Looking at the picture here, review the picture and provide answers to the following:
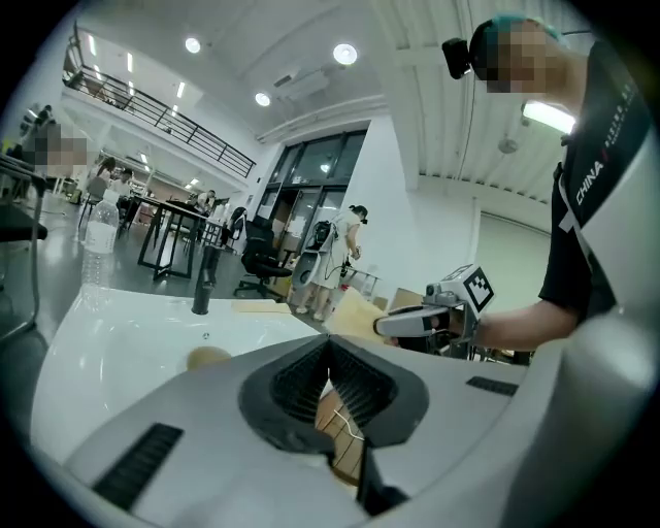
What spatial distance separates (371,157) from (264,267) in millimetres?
3024

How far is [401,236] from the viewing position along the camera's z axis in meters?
2.35

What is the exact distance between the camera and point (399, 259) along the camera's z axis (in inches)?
91.32

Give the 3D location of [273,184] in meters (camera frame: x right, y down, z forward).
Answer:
(-1.844, -2.597, 4.886)

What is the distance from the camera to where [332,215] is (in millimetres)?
3549

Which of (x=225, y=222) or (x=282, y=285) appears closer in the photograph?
(x=282, y=285)

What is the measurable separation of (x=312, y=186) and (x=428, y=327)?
14.038 ft

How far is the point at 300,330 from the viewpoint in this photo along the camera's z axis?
47.3 cm

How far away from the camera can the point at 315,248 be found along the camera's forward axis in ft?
5.75

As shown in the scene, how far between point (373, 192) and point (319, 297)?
217.6 cm

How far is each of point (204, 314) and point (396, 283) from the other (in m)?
2.40

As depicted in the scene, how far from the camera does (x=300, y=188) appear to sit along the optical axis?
4195 mm

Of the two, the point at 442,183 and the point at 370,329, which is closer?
the point at 370,329

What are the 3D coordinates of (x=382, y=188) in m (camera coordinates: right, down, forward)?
(1.011, -1.327, 2.653)

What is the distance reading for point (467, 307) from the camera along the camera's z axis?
6.63 inches

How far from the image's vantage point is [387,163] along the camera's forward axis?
2675 millimetres

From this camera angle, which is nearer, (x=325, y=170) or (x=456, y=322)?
(x=456, y=322)
